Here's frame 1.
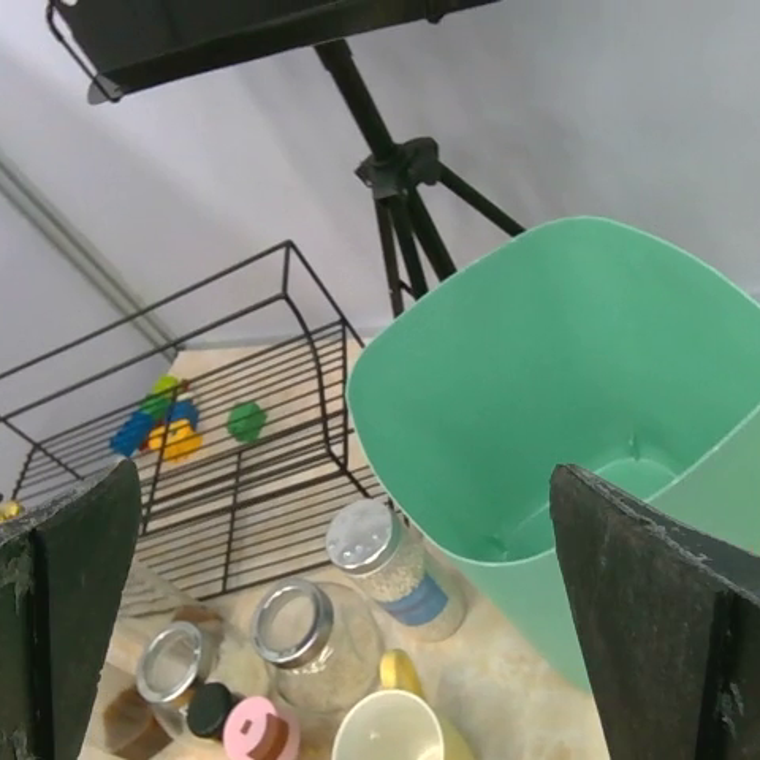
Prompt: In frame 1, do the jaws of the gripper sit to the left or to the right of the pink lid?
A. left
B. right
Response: B

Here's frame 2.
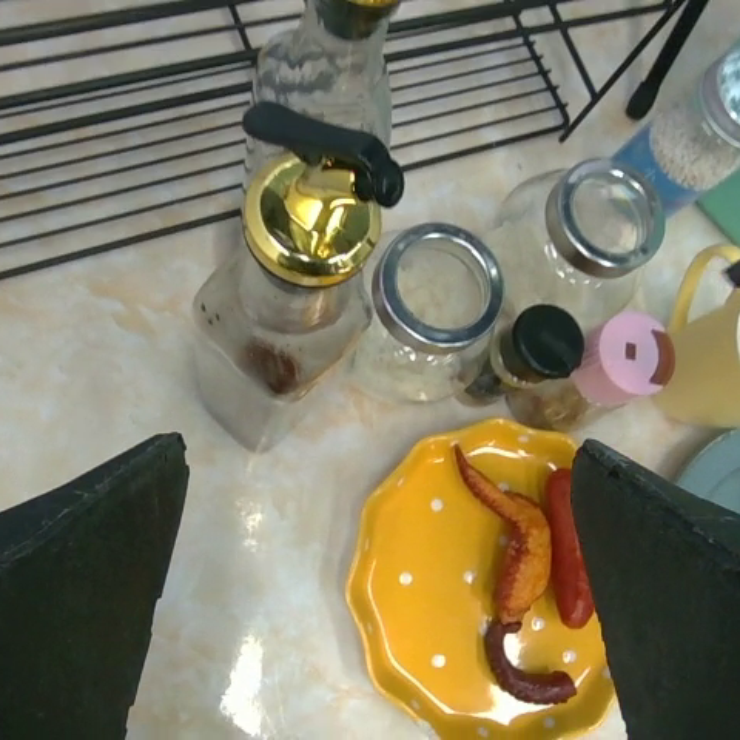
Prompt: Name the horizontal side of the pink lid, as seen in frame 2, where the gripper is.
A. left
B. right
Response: A

